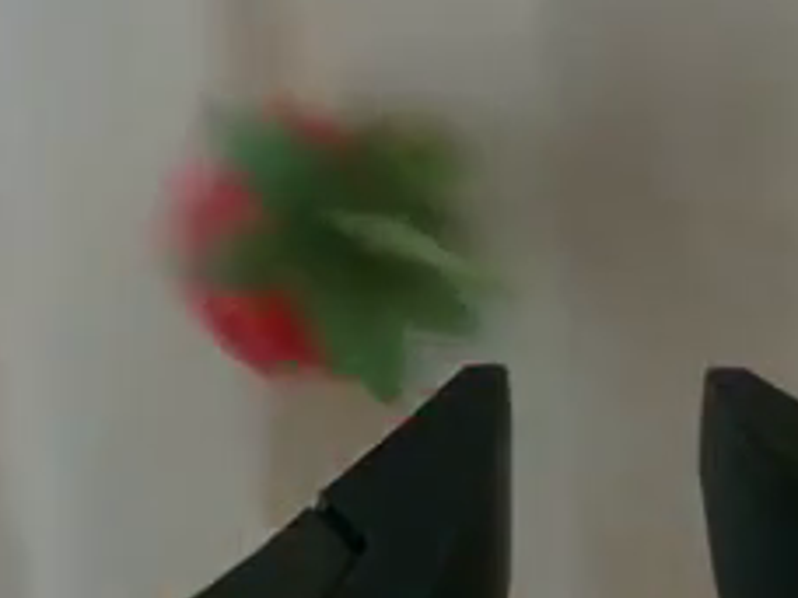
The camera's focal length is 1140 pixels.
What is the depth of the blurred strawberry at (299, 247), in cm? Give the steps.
Actual span ≈ 5.6 cm
Opposite edges: (173, 226), (491, 279)
Apparent span = √((491 − 173)² + (279 − 226)²) = 322 px
Distance = focal length × actual span ÷ apparent span = 1140 × 5.6 ÷ 322 = 19.8 cm
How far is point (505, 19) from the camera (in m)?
0.186
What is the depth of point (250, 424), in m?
0.200
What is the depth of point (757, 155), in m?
0.184
